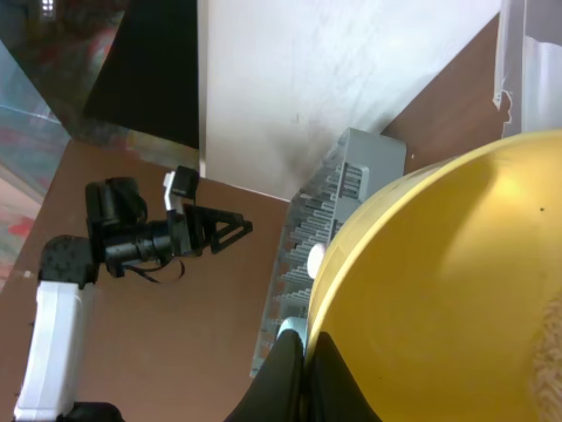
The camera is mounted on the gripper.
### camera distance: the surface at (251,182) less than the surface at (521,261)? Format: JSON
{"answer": false}

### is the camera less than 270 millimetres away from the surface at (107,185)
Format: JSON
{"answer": false}

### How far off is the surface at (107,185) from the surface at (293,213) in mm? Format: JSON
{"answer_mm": 570}

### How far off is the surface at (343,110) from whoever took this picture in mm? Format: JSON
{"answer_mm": 733}

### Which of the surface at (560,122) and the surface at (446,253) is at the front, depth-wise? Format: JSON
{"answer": "surface at (446,253)"}

